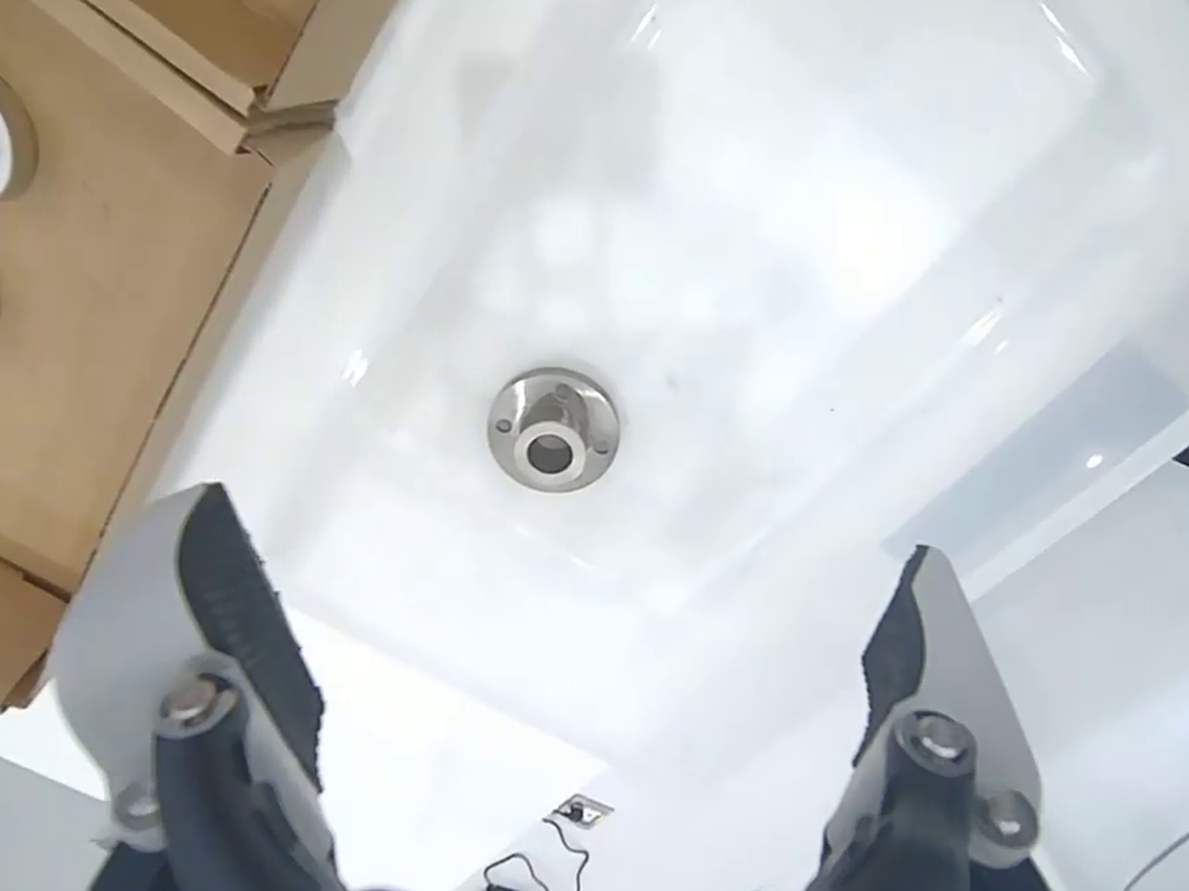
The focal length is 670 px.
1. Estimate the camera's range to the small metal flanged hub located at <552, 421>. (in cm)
about 26.0 centimetres
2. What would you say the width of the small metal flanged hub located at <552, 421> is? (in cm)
about 5.5 centimetres
